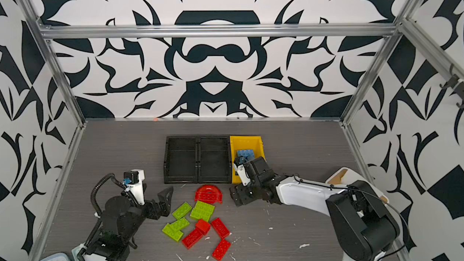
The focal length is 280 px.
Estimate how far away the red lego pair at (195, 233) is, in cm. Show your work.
Real size ≈ 10.7 cm
Edges: (183, 245), (207, 221)
Size in the image = √((207 - 183)² + (245 - 221)²) = 34 px
Depth = focal length · real size / size in the image = 280 · 10.7 / 34 = 88.1 cm
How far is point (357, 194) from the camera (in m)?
0.565
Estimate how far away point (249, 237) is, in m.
0.909
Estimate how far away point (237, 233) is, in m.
0.915
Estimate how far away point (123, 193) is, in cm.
78.9
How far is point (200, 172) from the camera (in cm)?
99.6
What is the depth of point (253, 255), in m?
0.876
